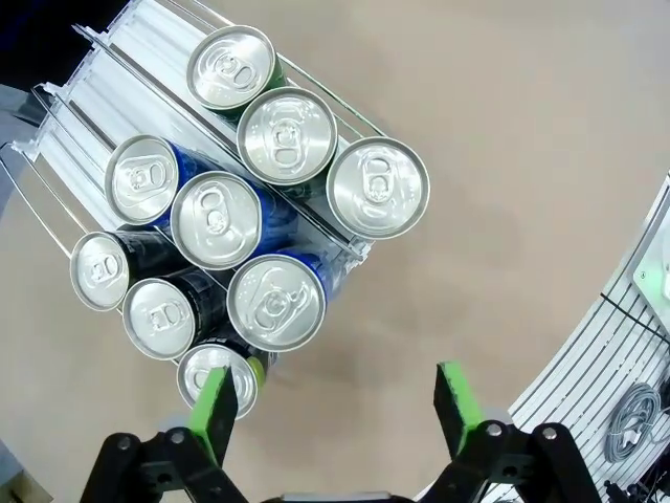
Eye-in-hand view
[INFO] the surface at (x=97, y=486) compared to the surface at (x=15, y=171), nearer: The surface at (x=97, y=486).
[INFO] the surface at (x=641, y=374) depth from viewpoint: 0.466 meters.
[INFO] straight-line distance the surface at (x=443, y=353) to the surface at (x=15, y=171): 0.532 meters.
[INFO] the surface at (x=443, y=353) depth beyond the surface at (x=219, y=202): 0.148 meters.
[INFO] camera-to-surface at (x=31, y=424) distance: 0.360 meters.
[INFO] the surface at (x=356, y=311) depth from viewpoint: 0.335 meters.
